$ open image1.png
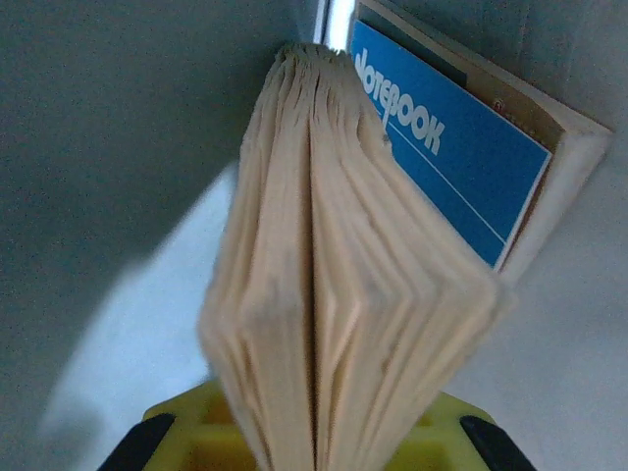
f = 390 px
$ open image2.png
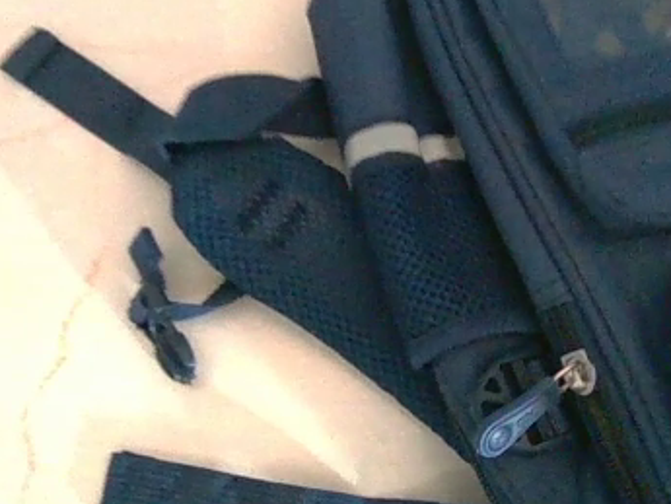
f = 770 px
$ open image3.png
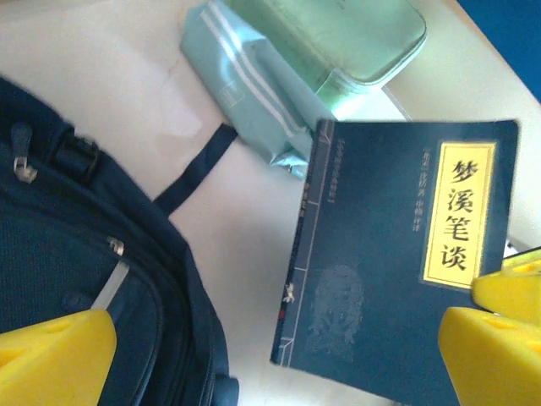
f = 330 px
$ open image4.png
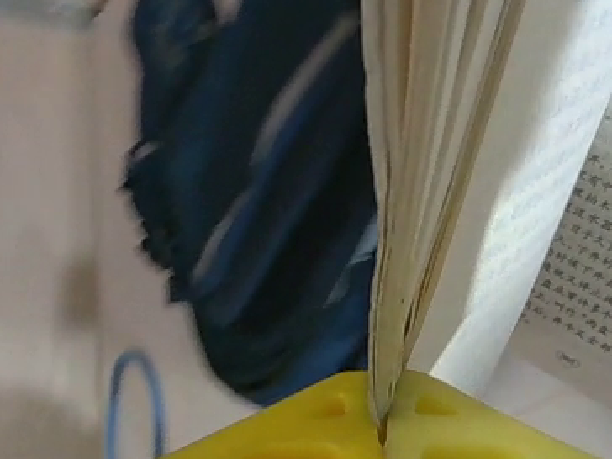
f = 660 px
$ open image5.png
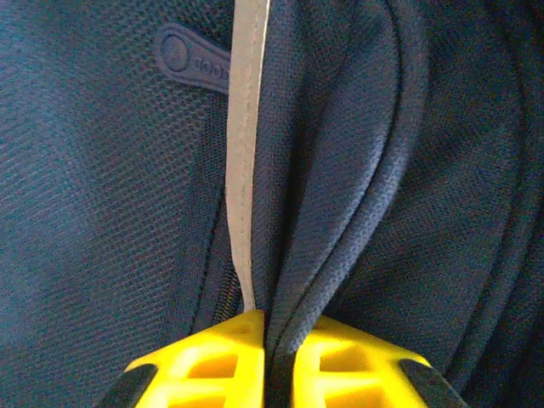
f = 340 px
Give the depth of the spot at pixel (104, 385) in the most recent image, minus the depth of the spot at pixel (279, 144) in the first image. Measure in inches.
1.8 inches
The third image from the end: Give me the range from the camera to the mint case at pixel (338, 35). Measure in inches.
about 15.9 inches
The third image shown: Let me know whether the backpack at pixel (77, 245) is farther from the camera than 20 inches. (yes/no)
no
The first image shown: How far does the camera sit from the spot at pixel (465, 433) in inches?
about 2.3 inches
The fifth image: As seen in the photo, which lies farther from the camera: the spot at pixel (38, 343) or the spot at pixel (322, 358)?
the spot at pixel (38, 343)
